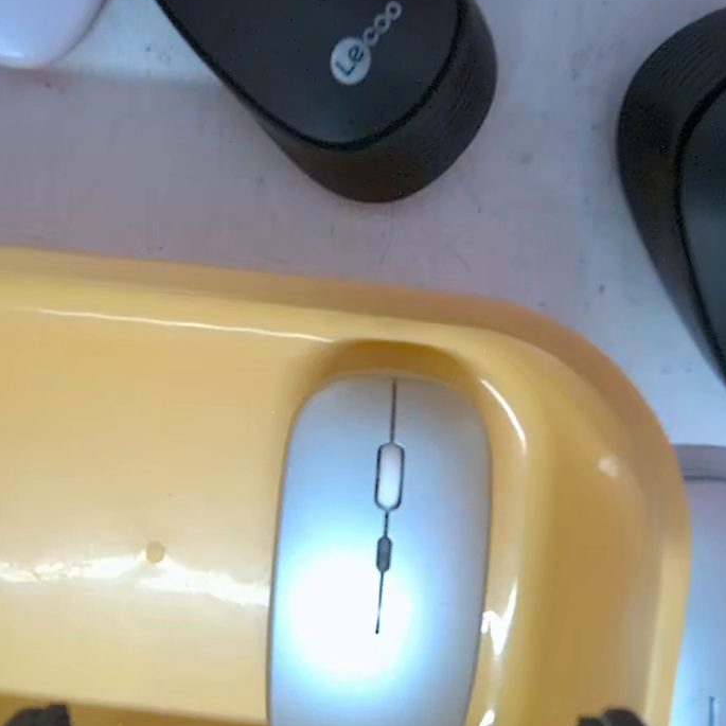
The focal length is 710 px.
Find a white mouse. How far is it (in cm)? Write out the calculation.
Pixel: (375, 629)
Edge pixels: (274, 569), (484, 586)
Apparent size = √((484 - 274)² + (586 - 569)²) = 211 px
Real size ≈ 5.6 cm
Distance = focal length · real size / apparent size = 710 · 5.6 / 211 = 18.8 cm
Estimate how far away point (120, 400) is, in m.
0.205
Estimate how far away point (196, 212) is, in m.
0.200
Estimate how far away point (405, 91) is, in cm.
16.6
